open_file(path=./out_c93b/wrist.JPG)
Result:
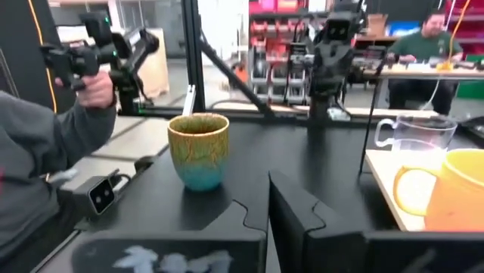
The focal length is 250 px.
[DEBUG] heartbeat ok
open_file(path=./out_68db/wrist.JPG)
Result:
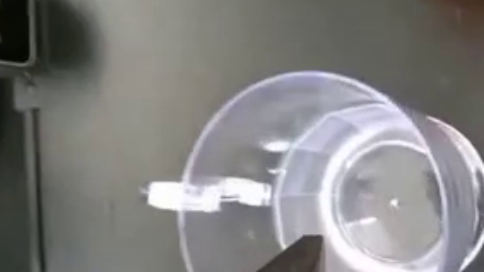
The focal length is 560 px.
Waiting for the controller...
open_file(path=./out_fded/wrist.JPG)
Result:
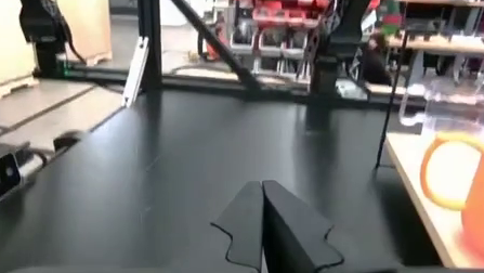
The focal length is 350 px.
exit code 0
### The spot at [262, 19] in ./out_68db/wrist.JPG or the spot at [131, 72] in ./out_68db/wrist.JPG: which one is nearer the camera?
the spot at [262, 19] in ./out_68db/wrist.JPG

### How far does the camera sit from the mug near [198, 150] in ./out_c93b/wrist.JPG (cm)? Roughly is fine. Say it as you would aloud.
thirty-six centimetres

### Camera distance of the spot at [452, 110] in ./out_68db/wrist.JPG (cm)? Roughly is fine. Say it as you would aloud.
nineteen centimetres

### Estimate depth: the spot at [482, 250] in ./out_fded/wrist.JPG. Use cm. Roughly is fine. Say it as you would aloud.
twenty-six centimetres

